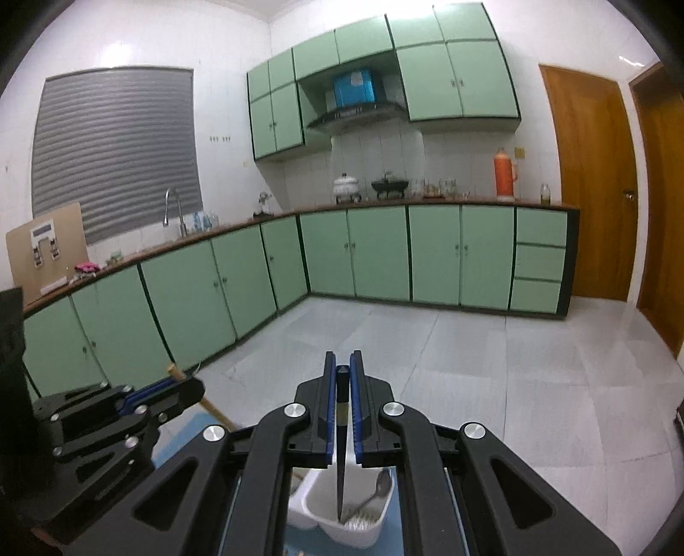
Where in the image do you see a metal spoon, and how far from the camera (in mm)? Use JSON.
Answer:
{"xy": [381, 486], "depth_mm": 181}

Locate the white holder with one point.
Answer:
(364,535)

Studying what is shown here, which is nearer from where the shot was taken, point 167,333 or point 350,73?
point 167,333

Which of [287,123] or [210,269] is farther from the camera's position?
[287,123]

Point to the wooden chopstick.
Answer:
(214, 411)

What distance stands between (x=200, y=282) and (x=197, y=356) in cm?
45.7

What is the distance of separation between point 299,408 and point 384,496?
0.582 feet

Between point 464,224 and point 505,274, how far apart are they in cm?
42.7

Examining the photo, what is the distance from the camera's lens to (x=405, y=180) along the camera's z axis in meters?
1.871

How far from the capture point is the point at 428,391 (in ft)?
3.594

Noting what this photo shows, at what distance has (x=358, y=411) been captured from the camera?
0.253 ft

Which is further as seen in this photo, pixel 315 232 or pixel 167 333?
pixel 315 232

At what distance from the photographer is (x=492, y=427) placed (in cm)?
81.5

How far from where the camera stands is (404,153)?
6.502ft

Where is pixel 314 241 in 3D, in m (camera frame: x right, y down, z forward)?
(-0.229, -0.411, 2.142)

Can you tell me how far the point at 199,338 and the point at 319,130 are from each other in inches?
74.67

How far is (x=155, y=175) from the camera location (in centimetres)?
144.6

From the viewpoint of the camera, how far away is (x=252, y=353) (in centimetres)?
157.6

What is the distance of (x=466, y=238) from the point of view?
1.532 metres

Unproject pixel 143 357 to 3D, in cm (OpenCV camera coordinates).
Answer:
(-107.9, 36.1, 108.9)
